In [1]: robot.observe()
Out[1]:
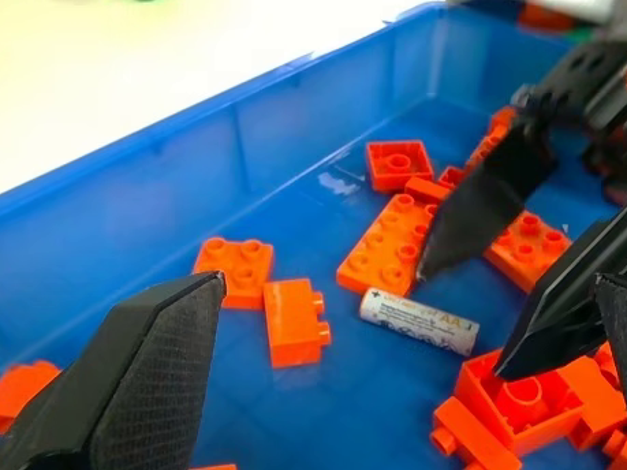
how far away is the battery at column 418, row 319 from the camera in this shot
197 mm
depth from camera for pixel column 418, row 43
314 mm
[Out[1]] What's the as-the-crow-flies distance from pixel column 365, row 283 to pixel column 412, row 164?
86 mm
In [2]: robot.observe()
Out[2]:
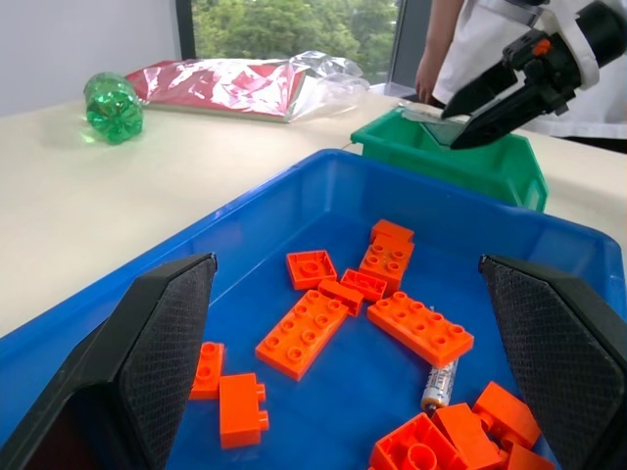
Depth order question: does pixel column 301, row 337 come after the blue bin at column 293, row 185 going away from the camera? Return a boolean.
false
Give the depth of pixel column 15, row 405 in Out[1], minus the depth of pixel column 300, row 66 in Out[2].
-469 mm
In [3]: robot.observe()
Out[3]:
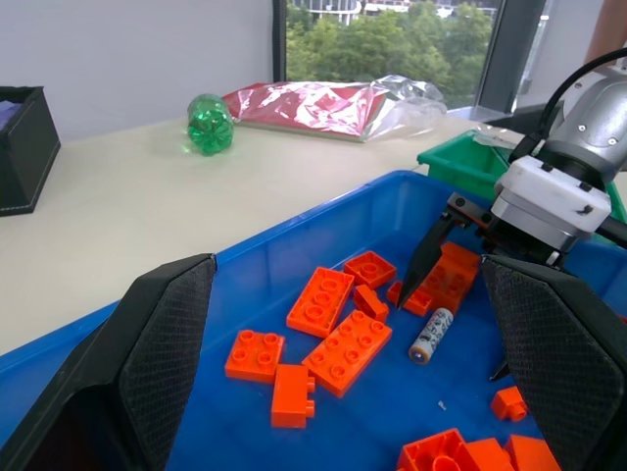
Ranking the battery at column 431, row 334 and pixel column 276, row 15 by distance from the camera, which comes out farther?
pixel column 276, row 15
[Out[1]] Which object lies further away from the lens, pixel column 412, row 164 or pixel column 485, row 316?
pixel column 412, row 164
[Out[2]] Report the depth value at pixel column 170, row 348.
72 mm
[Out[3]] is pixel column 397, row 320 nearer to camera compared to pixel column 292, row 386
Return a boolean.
false
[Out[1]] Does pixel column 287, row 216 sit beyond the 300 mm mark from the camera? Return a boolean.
false
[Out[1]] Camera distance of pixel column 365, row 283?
215 mm
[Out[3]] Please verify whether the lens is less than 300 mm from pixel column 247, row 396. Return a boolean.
true
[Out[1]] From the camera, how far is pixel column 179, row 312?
82 mm
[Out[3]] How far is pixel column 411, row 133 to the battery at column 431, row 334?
444 mm
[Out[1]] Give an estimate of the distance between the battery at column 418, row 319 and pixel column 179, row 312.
131 mm
